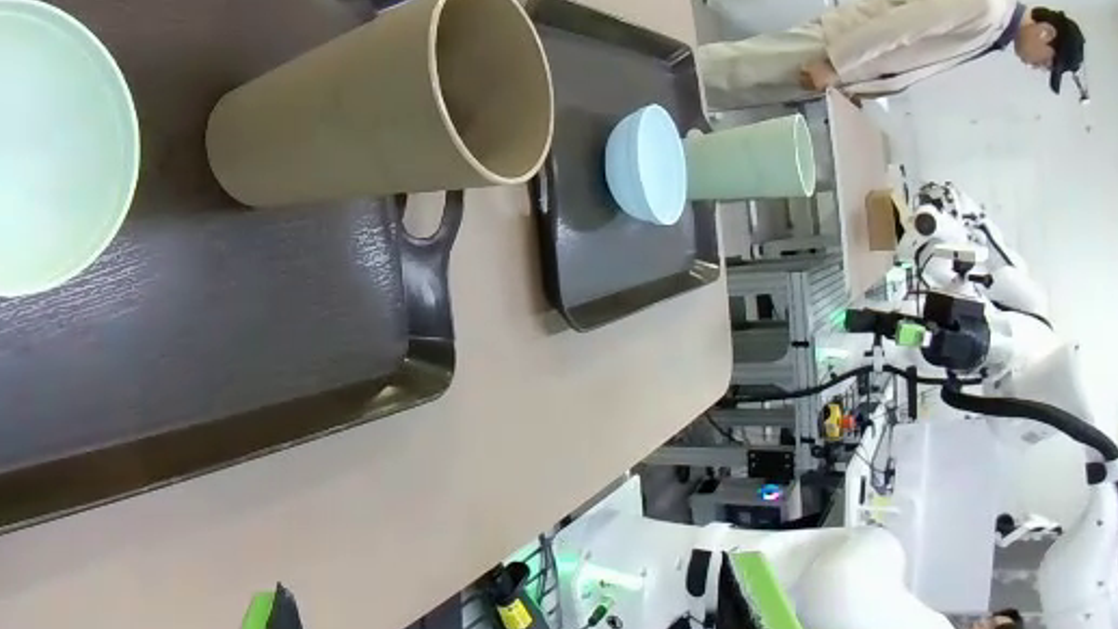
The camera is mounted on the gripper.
Give me the range from the camera to the pale mint green round bowl at (x=1, y=154). Reply in plain English. -> The pale mint green round bowl at (x=1, y=154) sits about 27.9 centimetres away.
Judging by the image, how wide do you think the brown tumbler at (x=429, y=100) is? Reply in plain English. -> Around 7.3 centimetres, I'd say.
